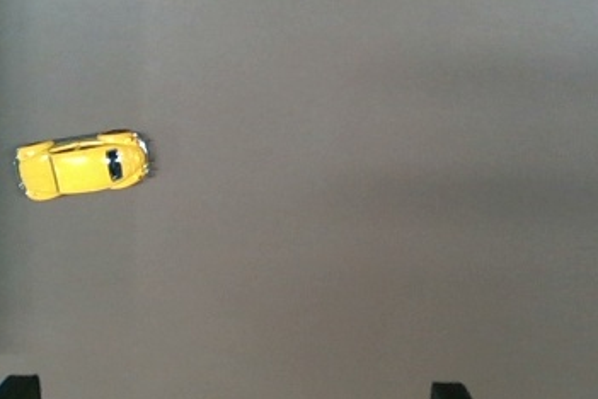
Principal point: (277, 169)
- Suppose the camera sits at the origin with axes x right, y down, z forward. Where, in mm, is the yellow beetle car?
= (-136, -7, 540)
